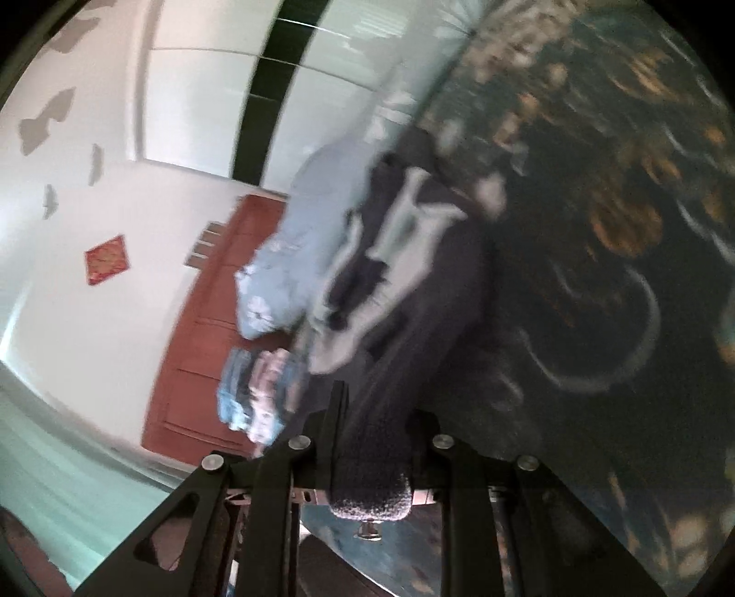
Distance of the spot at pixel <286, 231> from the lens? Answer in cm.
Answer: About 127.8 centimetres from the camera.
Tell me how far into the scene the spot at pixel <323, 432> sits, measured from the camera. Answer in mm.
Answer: The depth is 88 millimetres.
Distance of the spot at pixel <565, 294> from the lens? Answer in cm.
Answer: It's 11.3 centimetres away.
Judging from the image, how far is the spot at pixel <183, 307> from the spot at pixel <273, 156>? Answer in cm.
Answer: ~128.2 centimetres
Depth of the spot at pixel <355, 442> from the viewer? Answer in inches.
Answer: 3.3 inches, roughly.
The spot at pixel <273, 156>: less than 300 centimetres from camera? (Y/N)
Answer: Y
